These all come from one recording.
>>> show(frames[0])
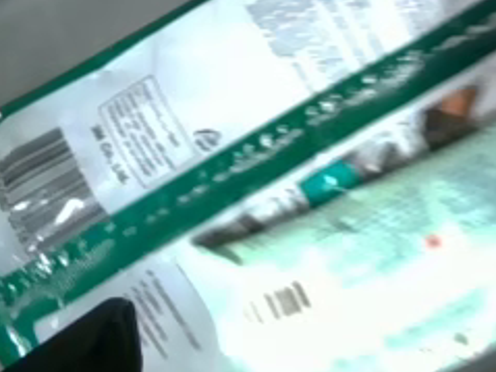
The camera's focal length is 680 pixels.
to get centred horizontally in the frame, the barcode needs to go right.
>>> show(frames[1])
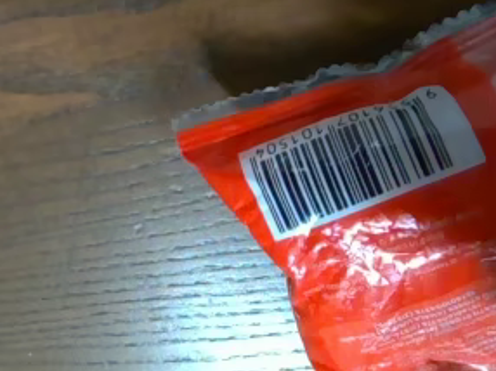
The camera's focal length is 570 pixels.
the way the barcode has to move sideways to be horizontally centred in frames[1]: left.
